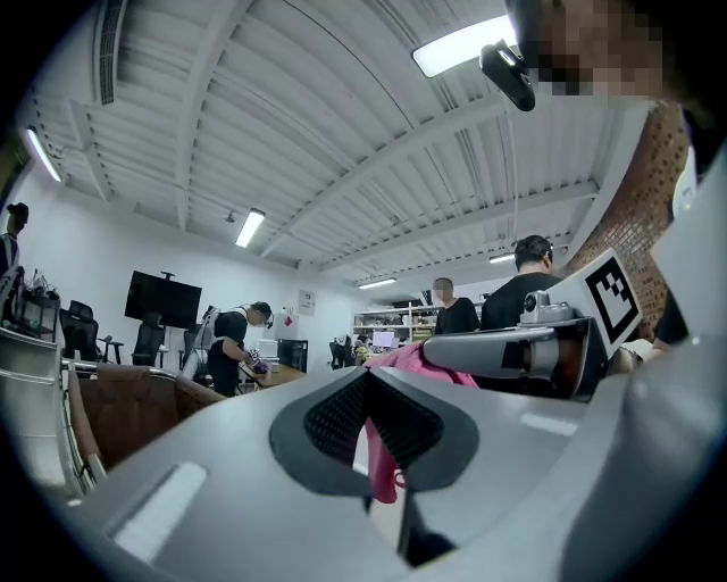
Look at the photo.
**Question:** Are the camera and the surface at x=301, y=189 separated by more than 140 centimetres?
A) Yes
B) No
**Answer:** A

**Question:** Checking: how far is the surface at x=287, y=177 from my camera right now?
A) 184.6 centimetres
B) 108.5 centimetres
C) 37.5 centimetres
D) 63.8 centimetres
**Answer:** A

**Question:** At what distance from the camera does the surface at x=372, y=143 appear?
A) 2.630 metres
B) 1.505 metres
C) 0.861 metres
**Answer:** B

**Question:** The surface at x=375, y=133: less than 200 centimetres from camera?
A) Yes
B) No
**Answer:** A

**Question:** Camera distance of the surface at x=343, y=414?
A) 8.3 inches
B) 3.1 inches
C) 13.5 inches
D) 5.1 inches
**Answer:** B

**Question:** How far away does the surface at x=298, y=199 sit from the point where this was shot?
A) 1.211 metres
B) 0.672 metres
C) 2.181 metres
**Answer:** C

